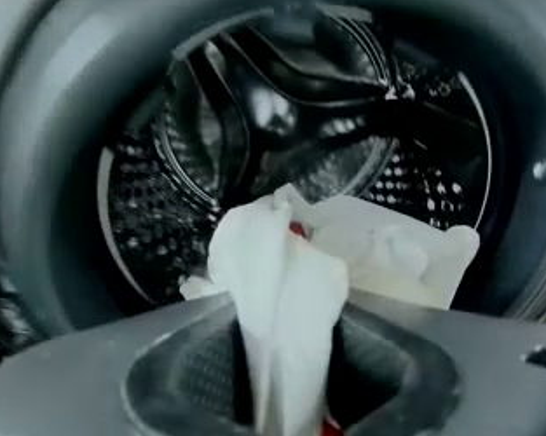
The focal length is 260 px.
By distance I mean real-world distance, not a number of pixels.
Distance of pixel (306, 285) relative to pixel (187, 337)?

Around 0.041m.

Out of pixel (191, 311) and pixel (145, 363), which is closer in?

Going with pixel (145, 363).

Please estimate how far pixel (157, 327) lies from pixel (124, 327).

About 0.010m.

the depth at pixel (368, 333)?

Roughly 0.078m from the viewpoint.

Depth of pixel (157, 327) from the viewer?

Approximately 0.076m.

